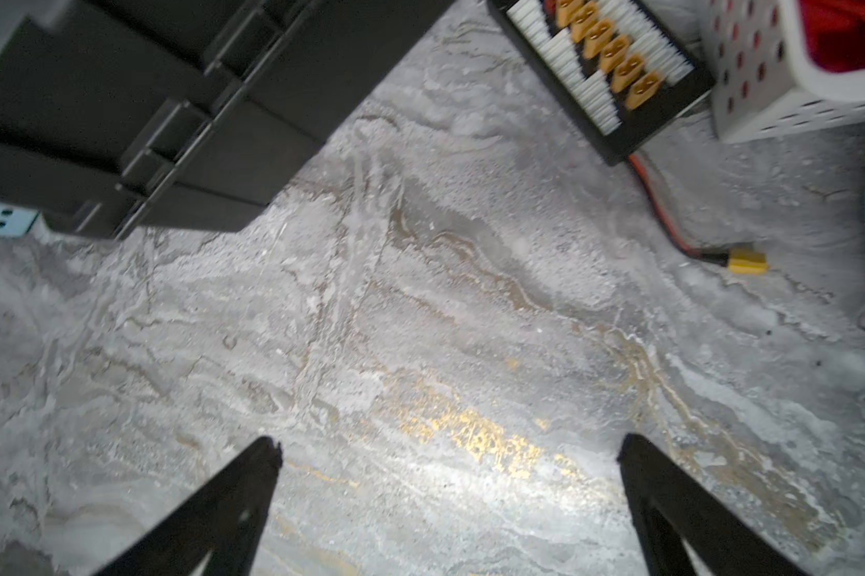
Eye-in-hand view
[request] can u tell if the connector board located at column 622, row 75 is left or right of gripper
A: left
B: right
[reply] B
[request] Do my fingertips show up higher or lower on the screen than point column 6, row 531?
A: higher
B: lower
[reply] A
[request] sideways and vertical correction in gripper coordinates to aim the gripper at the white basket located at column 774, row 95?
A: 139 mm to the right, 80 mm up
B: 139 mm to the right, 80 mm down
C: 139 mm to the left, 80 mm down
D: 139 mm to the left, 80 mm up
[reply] A
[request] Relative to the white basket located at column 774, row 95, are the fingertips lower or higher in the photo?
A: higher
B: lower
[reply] B
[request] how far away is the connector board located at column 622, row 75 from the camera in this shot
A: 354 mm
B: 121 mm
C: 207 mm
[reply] C
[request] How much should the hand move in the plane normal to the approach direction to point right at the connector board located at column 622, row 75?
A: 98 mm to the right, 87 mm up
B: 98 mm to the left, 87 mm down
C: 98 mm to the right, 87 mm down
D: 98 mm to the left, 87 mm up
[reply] A
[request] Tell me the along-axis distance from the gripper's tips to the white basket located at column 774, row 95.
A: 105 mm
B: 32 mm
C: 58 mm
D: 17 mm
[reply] A
